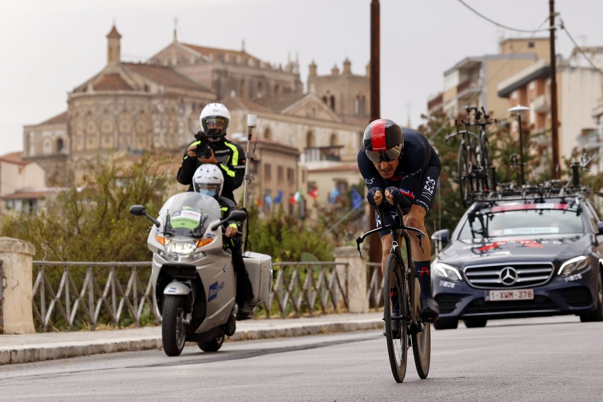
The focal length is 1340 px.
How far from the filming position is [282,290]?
2264 cm

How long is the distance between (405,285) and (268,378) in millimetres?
1225

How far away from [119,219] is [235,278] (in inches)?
549

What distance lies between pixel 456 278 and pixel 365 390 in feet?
27.4

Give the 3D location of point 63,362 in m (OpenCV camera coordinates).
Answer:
(-2.28, 1.55, 12.85)

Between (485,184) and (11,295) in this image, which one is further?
(485,184)

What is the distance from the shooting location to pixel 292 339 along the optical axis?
17.4m

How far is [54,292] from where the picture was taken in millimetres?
18219

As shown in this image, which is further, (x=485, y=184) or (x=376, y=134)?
(x=485, y=184)

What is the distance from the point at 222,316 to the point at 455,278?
13.4 feet

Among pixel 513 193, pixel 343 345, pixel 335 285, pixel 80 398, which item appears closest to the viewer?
pixel 80 398

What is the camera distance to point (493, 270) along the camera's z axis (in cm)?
1614

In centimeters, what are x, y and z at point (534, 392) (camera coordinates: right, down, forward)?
(134, 110, 772)

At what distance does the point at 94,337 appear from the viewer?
611 inches

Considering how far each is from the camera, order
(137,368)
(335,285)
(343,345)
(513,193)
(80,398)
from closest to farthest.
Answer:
(80,398) → (137,368) → (343,345) → (513,193) → (335,285)

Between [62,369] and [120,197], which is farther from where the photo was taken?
[120,197]

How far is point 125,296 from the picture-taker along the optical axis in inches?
731

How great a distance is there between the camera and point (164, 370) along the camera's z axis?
35.4ft

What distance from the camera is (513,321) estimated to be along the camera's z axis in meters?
22.3

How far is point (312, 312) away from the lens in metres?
23.3

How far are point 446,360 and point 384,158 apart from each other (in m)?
2.31

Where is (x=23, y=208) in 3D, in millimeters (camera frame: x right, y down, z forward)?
(-5905, 149, 28469)

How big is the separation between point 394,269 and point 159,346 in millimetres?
6833
